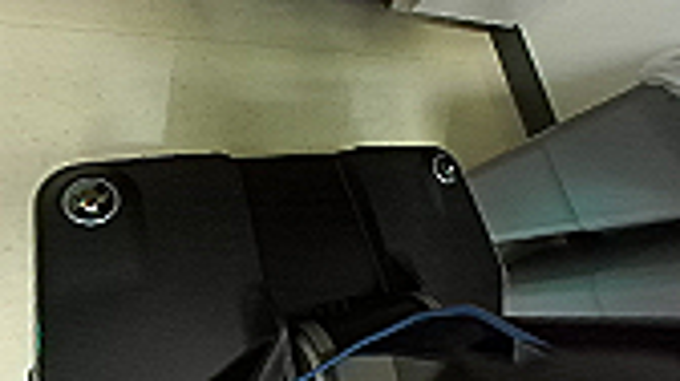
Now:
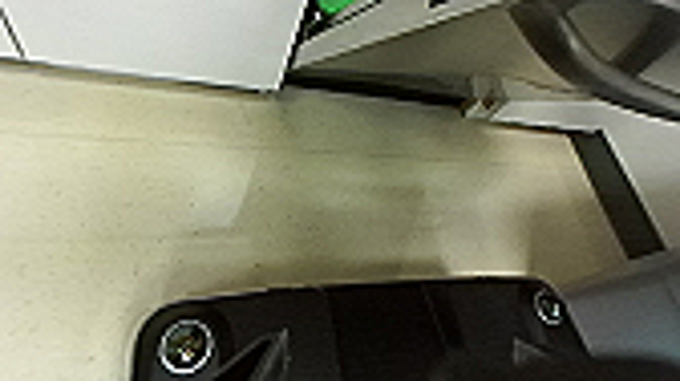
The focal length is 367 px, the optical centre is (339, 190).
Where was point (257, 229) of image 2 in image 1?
[173, 119]
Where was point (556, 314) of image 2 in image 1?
[449, 173]
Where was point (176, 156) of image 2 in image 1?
[70, 41]
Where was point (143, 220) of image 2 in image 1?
[43, 111]
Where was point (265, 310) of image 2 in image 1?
[173, 172]
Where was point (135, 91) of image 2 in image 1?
out of view
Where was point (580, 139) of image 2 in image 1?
[499, 34]
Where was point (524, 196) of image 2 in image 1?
[444, 90]
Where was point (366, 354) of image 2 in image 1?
[279, 213]
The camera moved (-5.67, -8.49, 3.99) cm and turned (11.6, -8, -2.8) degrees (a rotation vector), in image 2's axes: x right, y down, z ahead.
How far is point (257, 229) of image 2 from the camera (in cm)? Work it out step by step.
Same point in image 1: (173, 119)
Lens distortion: small
With the camera's turn undone = (173, 119) rotated by (-11.6, 8, 2.8) degrees = (236, 190)
Disparity in y = 190 - 229 = -39 px
Pixels from centre = 190 - 190 = 0 px
Depth = (focal length · move down - pixels from centre · move ahead) / disparity = (367 · (-8.49) - 0 · 3.99) / (-39) = (-3115.83 - 0) / (-39) = -3115.83 / (-39) = 79.9 cm
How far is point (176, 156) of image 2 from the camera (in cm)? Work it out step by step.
Same point in image 1: (70, 41)
Lens distortion: small
With the camera's turn undone = (70, 41) rotated by (-11.6, 8, 2.8) degrees = (159, 121)
Disparity in y = 121 - 156 = -35 px
Pixels from centre = 121 - 190 = -69 px
Depth = (focal length · move down - pixels from centre · move ahead) / disparity = (367 · (-8.49) - (-69) · 3.99) / (-35) = (-3115.83 - (-275.31)) / (-35) = -2840.52 / (-35) = 81.2 cm
